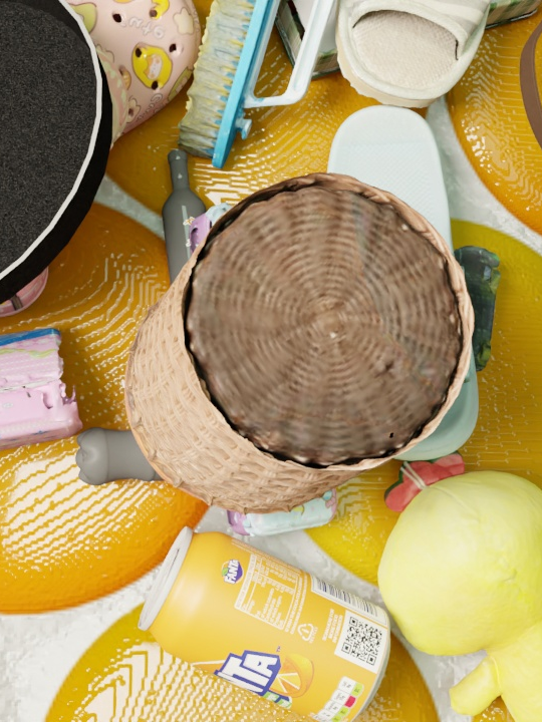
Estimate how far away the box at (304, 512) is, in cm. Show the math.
Opposite edges: (191, 220), (309, 529)
Physical size parallel to the image plane ≈ 21.5 cm
Size in pixels = √((309 - 191)² + (529 - 220)²) = 331 px
Focal length ≈ 920 px
Distance from the camera = focal length × physical size / size in pixels = 920 × 21.5 / 331 = 59.8 cm
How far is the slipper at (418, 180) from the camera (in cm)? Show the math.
Opposite edges: (371, 106), (452, 454)
Physical size parallel to the image plane ≈ 23.5 cm
Size in pixels = √((452 - 371)² + (454 - 106)²) = 357 px
Distance from the camera = focal length × physical size / size in pixels = 920 × 23.5 / 357 = 60.6 cm
